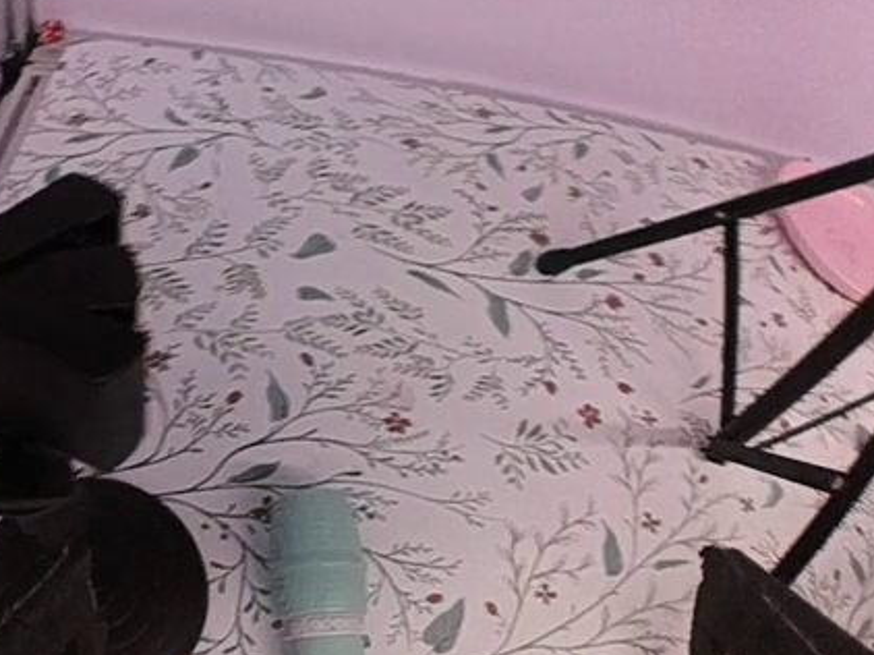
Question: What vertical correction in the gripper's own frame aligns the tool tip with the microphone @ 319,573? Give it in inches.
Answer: down: 6.6 inches

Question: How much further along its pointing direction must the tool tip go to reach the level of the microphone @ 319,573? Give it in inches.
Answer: 5.2 inches

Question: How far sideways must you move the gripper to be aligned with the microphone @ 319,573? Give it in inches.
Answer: left: 1.3 inches

